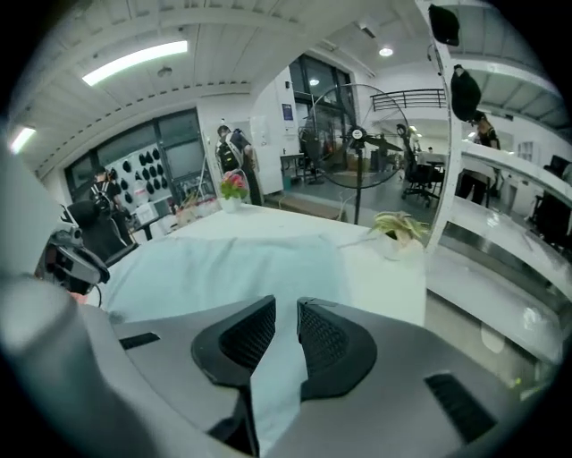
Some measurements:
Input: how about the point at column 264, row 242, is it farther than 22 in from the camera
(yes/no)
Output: no
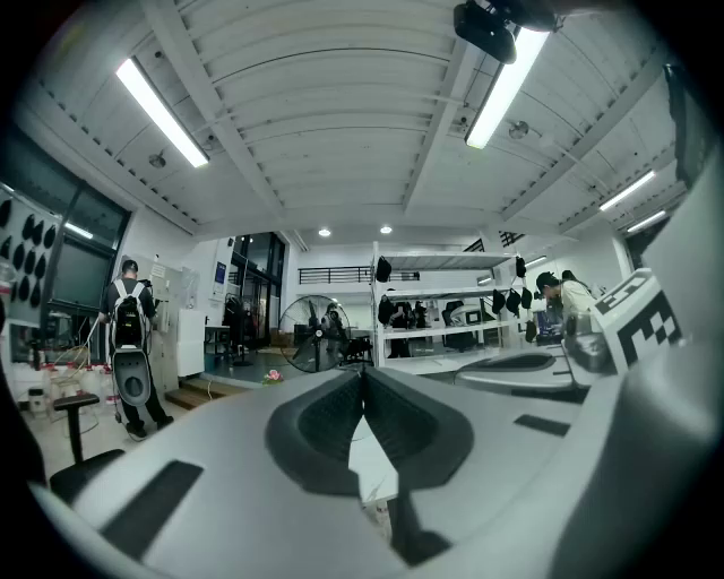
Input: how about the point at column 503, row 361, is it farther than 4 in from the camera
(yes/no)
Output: yes
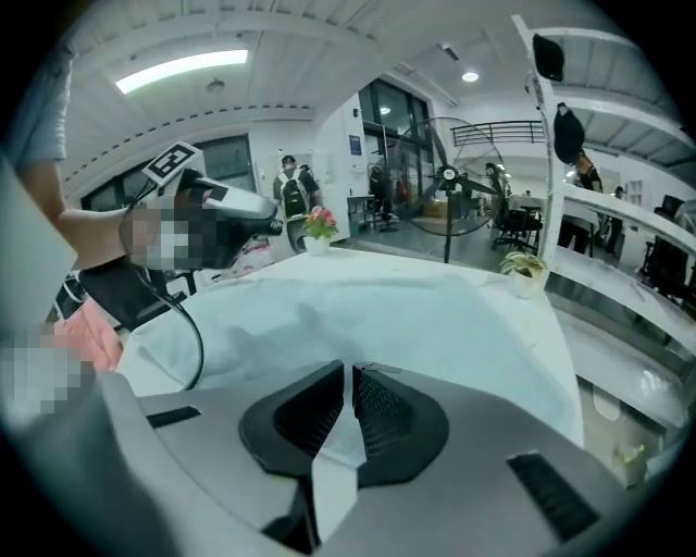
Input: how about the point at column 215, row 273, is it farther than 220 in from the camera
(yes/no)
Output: no
